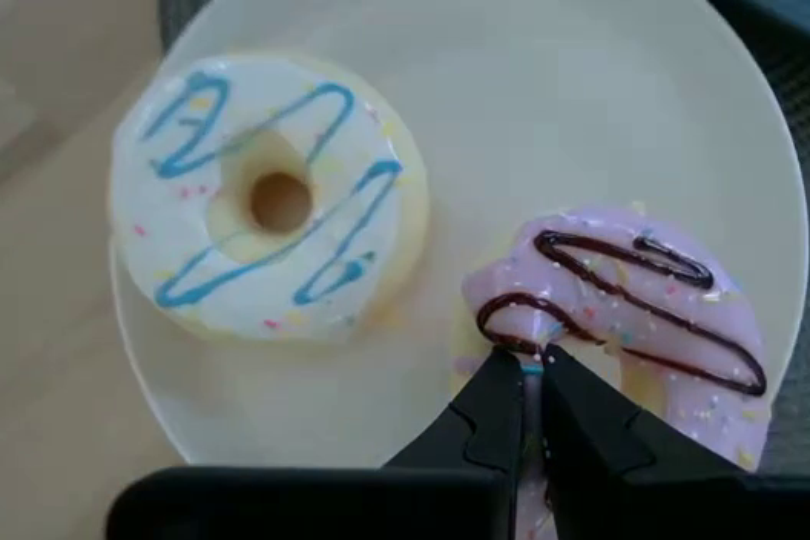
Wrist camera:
### How wide does the hand have to open to take the cream donut @ (270, 201)? Give it in centimetres. Round it.
roughly 8 cm

### From the camera, how far is the cream donut @ (270, 201)? Give it in centimetres. Round it.
I'd estimate 14 cm.

